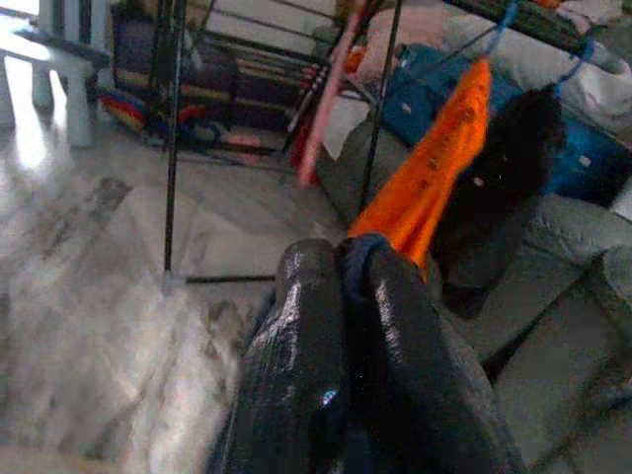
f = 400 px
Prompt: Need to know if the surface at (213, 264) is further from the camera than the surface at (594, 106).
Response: yes

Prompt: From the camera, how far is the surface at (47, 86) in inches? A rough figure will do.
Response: 57

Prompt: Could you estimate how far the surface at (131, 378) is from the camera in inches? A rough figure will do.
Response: 32

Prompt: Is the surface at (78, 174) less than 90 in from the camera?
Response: yes

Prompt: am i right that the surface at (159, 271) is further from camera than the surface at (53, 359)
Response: yes

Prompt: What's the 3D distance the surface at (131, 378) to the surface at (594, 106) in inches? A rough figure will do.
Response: 45

